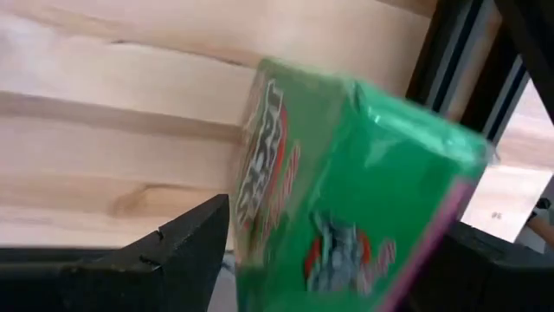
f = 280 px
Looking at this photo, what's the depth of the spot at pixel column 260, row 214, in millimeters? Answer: 90 mm
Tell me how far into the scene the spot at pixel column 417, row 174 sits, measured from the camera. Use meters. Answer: 0.063 m
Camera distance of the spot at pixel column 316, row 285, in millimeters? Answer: 71 mm
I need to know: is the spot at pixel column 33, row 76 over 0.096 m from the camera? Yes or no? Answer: yes
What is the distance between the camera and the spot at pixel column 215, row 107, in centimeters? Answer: 17.1 cm
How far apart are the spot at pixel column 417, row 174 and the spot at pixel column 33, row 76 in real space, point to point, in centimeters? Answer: 18.5 cm
